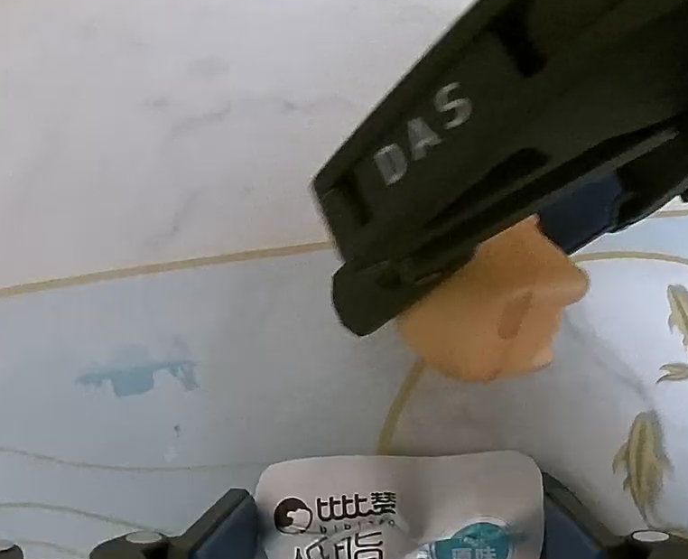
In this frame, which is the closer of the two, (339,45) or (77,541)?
(77,541)

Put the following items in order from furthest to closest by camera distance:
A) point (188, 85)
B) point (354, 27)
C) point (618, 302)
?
point (354, 27), point (188, 85), point (618, 302)

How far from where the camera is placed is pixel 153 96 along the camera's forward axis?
0.947 feet

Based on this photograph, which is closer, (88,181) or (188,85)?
(88,181)

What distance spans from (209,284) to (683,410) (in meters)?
0.162

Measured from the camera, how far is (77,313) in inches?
7.99

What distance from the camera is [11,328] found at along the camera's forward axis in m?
0.196

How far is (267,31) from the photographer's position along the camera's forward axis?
13.37 inches

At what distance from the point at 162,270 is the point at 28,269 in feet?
0.158

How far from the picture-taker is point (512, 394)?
7.86 inches

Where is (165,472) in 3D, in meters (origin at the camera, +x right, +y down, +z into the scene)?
(-0.048, 0.050, 0.170)

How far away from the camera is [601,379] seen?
20.7 centimetres

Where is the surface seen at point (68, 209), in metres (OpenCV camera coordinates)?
(-0.102, -0.027, 0.234)

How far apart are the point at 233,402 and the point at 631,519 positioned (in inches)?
4.71

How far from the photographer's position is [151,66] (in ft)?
1.005

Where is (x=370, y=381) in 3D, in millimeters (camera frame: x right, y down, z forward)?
(8, 30, 197)

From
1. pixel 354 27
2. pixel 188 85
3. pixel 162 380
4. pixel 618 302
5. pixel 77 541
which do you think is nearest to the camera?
pixel 77 541

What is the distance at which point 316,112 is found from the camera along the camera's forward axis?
0.290m

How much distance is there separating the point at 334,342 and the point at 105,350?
0.070 meters

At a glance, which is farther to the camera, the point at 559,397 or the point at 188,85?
the point at 188,85

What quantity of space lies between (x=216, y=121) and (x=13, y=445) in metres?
0.162

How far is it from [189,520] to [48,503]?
0.039 m

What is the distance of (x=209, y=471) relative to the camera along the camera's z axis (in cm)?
17.2
